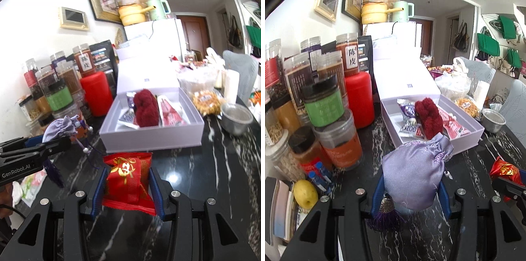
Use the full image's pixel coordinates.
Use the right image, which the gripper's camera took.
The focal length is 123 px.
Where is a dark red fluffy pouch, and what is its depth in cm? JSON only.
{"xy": [428, 118], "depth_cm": 29.2}
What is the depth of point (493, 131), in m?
0.346
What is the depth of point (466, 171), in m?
0.253
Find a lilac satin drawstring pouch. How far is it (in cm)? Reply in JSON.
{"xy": [415, 172], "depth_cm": 9.1}
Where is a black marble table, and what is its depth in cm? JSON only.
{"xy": [430, 236], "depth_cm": 15.0}
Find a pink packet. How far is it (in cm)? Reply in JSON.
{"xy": [452, 124], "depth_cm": 32.3}
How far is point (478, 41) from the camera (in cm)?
128.0
